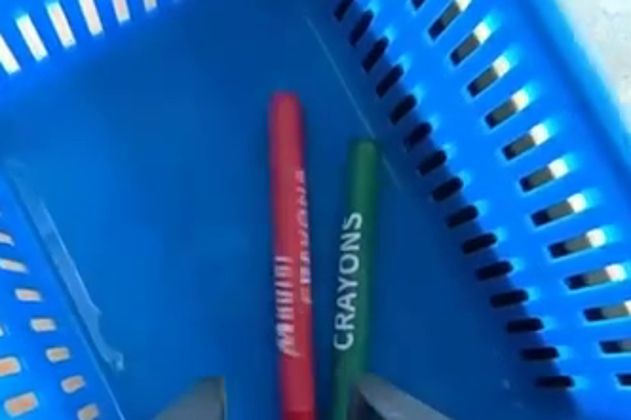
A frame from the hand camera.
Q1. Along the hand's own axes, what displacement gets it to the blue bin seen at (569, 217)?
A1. right by 4.9 cm, up by 3.0 cm and forward by 1.3 cm

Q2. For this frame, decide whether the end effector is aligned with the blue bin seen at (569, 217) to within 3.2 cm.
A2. no

